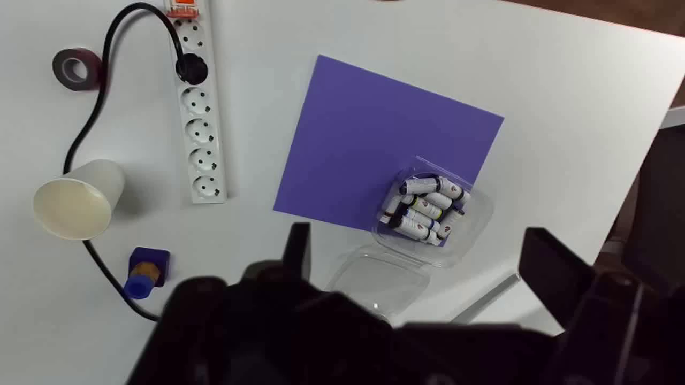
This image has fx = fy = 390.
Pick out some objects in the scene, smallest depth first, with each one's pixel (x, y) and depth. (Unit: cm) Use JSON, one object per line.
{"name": "electrical tape roll", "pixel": [63, 62], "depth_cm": 48.6}
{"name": "white paper cup", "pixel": [79, 204], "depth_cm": 48.7}
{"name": "black power plug", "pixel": [191, 69], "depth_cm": 51.0}
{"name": "white power strip", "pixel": [198, 105], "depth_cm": 53.8}
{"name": "blue plastic object", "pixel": [137, 286], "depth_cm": 59.1}
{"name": "purple paper sheet", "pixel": [357, 128], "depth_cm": 61.6}
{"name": "small white bottle", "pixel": [412, 185], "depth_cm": 62.2}
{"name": "small white bottle", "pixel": [402, 224], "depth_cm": 65.4}
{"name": "small white bottle", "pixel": [395, 200], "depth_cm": 65.7}
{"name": "small white bottle", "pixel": [452, 190], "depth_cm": 66.7}
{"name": "small white bottle", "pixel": [440, 200], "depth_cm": 67.0}
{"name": "small white bottle", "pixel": [452, 216], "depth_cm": 69.2}
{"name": "clear plastic container", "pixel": [385, 277], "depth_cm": 75.0}

